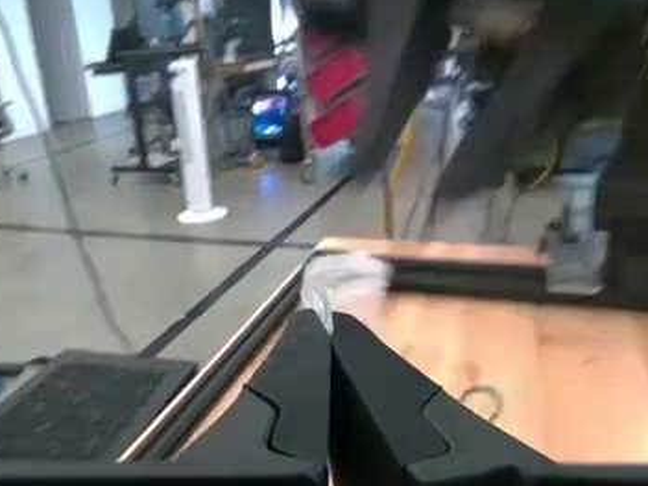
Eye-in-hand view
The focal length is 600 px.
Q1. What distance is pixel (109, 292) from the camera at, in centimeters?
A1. around 260.0 cm

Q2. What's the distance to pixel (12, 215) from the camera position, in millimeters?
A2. around 3869 mm

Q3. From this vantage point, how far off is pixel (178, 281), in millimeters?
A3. around 2669 mm

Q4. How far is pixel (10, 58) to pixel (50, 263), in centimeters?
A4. around 275.0 cm

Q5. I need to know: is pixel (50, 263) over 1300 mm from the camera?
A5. yes

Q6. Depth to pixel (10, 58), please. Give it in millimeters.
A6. around 4813 mm

